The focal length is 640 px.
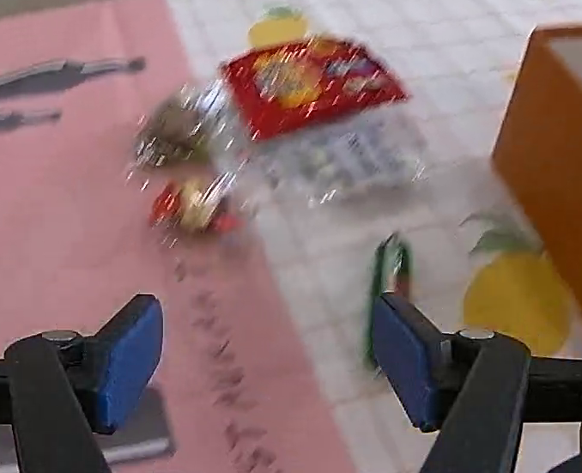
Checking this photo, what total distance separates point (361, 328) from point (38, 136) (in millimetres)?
269

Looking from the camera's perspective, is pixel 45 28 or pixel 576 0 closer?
pixel 45 28

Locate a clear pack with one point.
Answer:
(333,161)

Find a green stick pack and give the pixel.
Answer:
[389, 277]

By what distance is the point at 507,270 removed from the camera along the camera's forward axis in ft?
1.27

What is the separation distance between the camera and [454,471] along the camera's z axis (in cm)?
6.9

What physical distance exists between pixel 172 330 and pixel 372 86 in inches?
8.67

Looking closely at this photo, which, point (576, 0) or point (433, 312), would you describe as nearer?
point (433, 312)

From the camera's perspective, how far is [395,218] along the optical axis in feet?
1.35

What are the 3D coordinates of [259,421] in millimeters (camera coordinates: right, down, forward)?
(-15, 94, 315)

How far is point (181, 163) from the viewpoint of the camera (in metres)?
0.41

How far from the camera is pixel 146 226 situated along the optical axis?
392 millimetres

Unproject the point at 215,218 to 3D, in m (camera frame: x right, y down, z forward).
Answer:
(-0.046, -0.011, 0.387)

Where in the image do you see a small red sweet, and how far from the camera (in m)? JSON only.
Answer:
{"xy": [191, 209], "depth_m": 0.377}

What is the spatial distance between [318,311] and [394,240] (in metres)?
0.06

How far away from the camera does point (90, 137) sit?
44.0cm

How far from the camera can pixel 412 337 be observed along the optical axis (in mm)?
118

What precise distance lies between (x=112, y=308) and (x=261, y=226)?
0.352 ft

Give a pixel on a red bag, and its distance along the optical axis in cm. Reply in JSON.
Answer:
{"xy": [312, 84], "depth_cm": 43.8}

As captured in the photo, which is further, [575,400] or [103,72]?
[103,72]

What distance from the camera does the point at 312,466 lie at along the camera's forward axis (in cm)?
30.0
